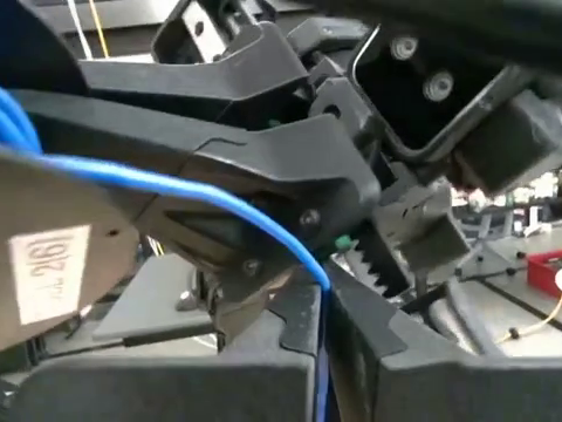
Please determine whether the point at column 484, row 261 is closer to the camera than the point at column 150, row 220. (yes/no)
no
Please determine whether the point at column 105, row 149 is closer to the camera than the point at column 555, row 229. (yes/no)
yes
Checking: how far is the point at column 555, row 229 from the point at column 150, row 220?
A string stretched from the point at column 555, row 229 to the point at column 150, row 220 would measure 423.1 cm.
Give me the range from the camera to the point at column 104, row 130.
The point at column 104, row 130 lies at roughly 7.2 cm from the camera.
